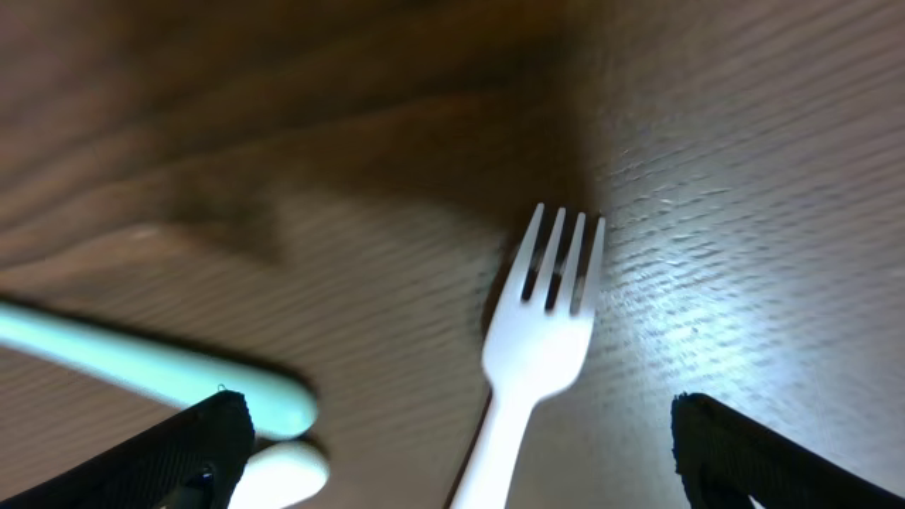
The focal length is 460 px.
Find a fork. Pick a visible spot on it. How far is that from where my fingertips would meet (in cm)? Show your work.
Where the fingertips would meet: at (451, 418), depth ~ 9.5 cm
Fork: at (539, 337), depth ~ 11.6 cm
Ahead = object depth - fingertip depth = 11.6 - 9.5 = 2.1 cm
Right of the fingertips ~ 2.2 cm
Down from the fingertips ~ -1.3 cm
Straight-line distance = sqrt(ahead**2 + right**2 + down**2) = sqrt(2.1**2 + 2.2**2 + (-1.3)**2) = 3.3 cm
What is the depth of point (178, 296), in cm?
13.2
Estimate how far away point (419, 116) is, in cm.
10.5
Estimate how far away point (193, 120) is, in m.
0.110
